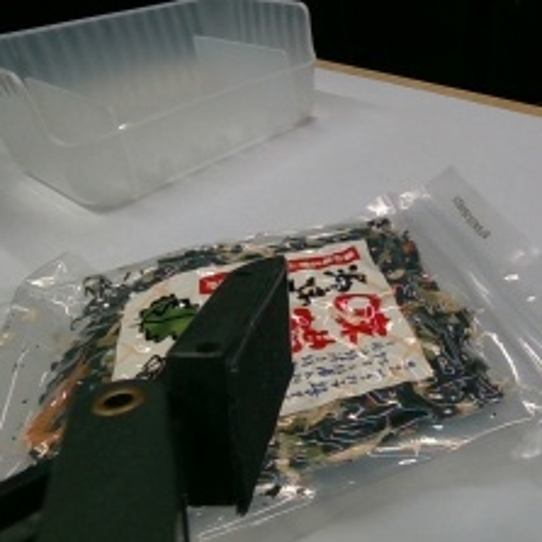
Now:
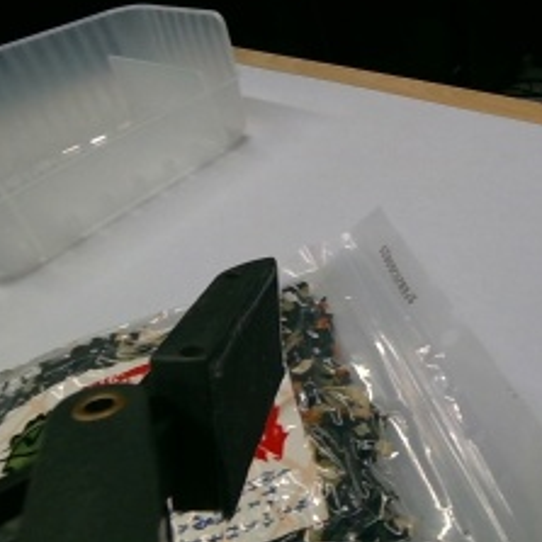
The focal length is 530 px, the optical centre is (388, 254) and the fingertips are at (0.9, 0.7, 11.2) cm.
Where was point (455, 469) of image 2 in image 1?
[537, 350]
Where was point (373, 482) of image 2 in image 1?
[468, 354]
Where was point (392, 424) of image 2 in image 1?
[479, 317]
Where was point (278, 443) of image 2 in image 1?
[381, 325]
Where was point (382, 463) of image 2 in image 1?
[475, 342]
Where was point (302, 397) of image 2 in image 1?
[399, 295]
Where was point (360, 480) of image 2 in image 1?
[458, 351]
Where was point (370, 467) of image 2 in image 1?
[464, 345]
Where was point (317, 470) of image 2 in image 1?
[419, 343]
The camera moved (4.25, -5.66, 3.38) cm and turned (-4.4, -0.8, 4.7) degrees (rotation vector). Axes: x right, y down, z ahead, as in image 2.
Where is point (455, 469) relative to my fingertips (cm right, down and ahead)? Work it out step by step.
Match in image 1: (537, 350)
Lens distortion: small
With the camera's turn undone = (537, 350) rotated by (4.4, 0.8, -4.7) degrees = (549, 296)
Parallax in y = 296 - 469 = -173 px
Pixels from centre = 296 - 254 = 42 px
Depth = (focal length · move down - pixels from centre · move ahead) / parallax = (530 · (-5.66) - 42 · 3.38) / (-173) = (-2999.8 - 141.96) / (-173) = -3141.76 / (-173) = 18.2 cm
Right of the camera = (x - centre x) · depth / focal length = (455 - 388) · 18.2 / 530 = 2.3 cm
Down from the camera = (y - centre y) · depth / focal length = (469 - 254) · 18.2 / 530 = 7.4 cm
From the fingertips = (right, down, depth) - fingertips = (2.3, 7.4, 18.2) - (0.9, 0.7, 11.2) = (1.4, 6.7, 7.0) cm
Between the fingers? no
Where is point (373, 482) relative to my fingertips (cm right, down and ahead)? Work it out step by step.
Match in image 1: (468, 354)
Lens distortion: small
With the camera's turn undone = (468, 354) rotated by (4.4, 0.8, -4.7) degrees = (481, 305)
Parallax in y = 305 - 482 = -177 px
Pixels from centre = 305 - 254 = 51 px
Depth = (focal length · move down - pixels from centre · move ahead) / parallax = (530 · (-5.66) - 51 · 3.38) / (-177) = (-2999.8 - 172.38) / (-177) = -3172.18 / (-177) = 17.9 cm
Right of the camera = (x - centre x) · depth / focal length = (373 - 388) · 17.9 / 530 = -0.5 cm
Down from the camera = (y - centre y) · depth / focal length = (482 - 254) · 17.9 / 530 = 7.7 cm
From the fingertips = (right, down, depth) - fingertips = (-0.5, 7.7, 17.9) - (0.9, 0.7, 11.2) = (-1.4, 7.0, 6.7) cm
Between the fingers? no
